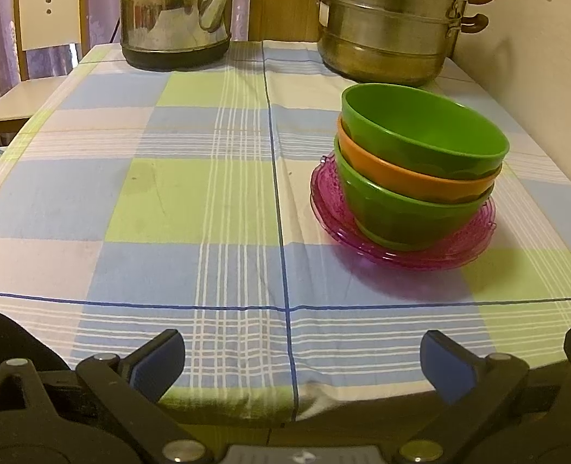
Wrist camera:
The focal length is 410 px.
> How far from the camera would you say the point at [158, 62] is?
The point at [158, 62] sits about 67.7 centimetres away.
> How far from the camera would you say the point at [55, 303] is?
The point at [55, 303] sits about 31.0 centimetres away.
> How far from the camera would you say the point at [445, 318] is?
The point at [445, 318] sits about 32.7 centimetres away.
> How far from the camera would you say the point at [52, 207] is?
The point at [52, 207] sits about 39.8 centimetres away.
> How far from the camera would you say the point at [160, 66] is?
The point at [160, 66] sits about 68.2 centimetres away.
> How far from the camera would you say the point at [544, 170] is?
The point at [544, 170] sits about 53.3 centimetres away.
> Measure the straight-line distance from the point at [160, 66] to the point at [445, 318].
roughly 64.0 centimetres
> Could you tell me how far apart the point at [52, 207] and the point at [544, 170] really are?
It's about 67.9 centimetres.
